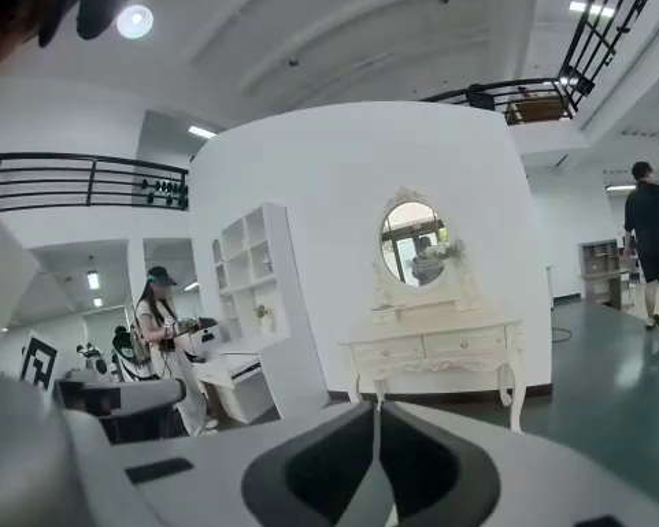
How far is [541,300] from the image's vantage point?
2.830ft

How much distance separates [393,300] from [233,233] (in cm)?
173.4

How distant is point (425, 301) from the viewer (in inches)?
48.44

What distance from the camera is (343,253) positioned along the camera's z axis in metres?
1.651

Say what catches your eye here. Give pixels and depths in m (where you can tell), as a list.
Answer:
- person [648, 242]
- dressing table [434, 348]: 0.866 m

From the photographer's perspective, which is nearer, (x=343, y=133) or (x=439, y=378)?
(x=439, y=378)

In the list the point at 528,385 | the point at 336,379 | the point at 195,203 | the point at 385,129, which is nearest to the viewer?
the point at 528,385

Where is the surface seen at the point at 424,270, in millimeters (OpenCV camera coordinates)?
(617, 32, 1277)

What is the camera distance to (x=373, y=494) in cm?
63.8

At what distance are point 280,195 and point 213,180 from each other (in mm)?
1519

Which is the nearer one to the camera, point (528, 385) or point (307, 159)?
point (528, 385)

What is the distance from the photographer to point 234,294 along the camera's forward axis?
6.923 feet

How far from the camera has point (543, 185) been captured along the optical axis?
102.47 inches

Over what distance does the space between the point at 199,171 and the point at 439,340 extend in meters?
3.940

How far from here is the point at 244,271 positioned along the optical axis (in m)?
2.142

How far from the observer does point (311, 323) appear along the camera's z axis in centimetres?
186.5

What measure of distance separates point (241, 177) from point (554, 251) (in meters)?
5.084

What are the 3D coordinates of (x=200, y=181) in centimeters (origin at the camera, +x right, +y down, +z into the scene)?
(-201.4, -130.4, 310.0)
